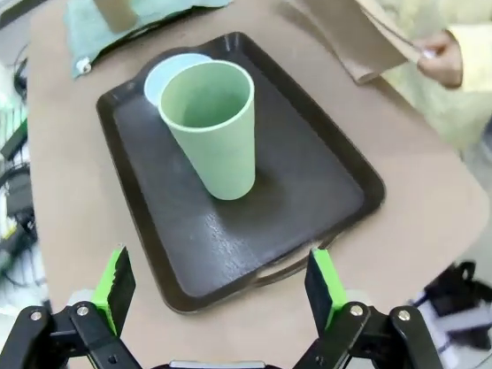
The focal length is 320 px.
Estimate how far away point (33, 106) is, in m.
0.59
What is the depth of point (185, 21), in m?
0.63
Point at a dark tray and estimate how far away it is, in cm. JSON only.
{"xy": [300, 193], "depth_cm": 38.5}
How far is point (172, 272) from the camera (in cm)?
36.2
